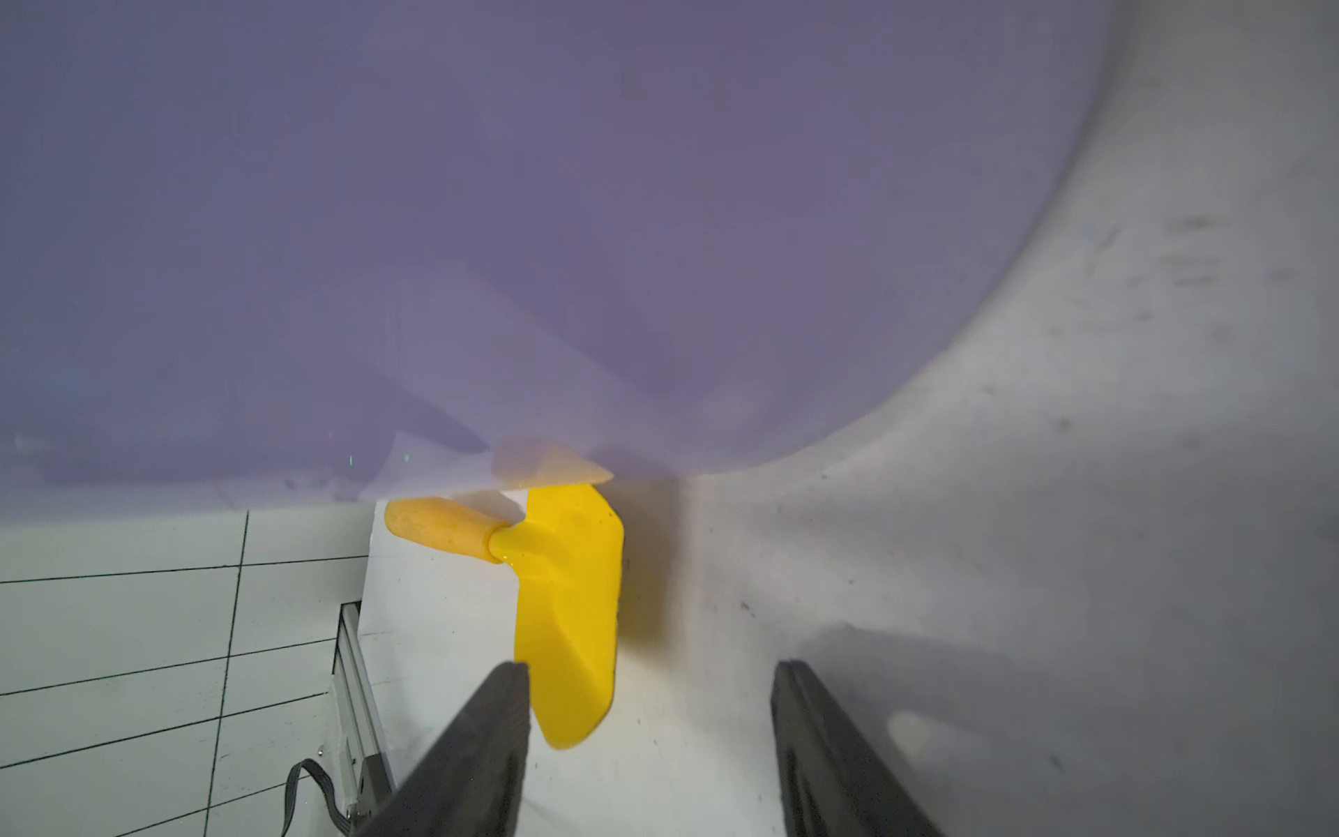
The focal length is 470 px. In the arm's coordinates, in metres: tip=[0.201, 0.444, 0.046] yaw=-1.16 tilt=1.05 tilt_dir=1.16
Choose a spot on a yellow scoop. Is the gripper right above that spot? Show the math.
Yellow scoop: at (560, 550)
Spot straight below the gripper: (741, 664)
Error right in the image ~ -0.073 m
Error up in the image ~ 0.023 m
Image right, in the arm's axes = (cos(yaw), sin(yaw)) = (cos(-1.16), sin(-1.16)) = (0.399, -0.917)
Image up, in the arm's axes = (-sin(yaw), cos(yaw)) = (0.917, 0.399)
Move = error right * image right + error up * image up = -0.073 * (0.399, -0.917) + 0.023 * (0.917, 0.399) = (-0.008, 0.076) m
New position = tip + move = (0.201, 0.444) + (-0.008, 0.076) = (0.193, 0.520) m
Distance to move = sqrt((-0.008)**2 + 0.076**2) = 0.076 m
Lined up (within 0.02 m)? 0.076 >= 0.02, so no
